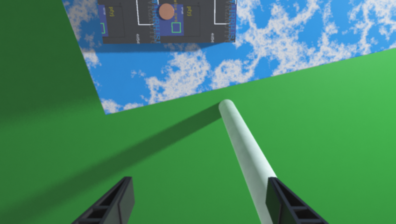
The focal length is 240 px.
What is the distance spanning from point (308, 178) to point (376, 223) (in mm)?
680

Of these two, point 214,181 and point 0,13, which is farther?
point 214,181

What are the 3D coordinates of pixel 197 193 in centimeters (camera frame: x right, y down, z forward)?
(-0.5, 53.5, 160.3)

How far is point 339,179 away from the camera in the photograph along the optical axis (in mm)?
1609

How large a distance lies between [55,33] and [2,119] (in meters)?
0.605

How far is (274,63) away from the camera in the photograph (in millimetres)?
412

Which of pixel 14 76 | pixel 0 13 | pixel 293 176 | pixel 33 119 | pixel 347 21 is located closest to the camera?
pixel 347 21

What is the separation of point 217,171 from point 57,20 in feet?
4.035

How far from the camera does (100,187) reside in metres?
1.560

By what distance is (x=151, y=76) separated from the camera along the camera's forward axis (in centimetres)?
41.2

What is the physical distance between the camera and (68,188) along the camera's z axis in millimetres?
1555

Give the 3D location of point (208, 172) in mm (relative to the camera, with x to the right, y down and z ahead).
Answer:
(67, 384, 1553)

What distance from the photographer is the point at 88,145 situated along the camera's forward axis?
1461mm

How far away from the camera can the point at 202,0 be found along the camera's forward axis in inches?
13.77

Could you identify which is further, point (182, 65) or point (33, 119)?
point (33, 119)

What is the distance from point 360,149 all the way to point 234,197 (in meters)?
0.859

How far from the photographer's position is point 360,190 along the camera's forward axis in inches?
64.82
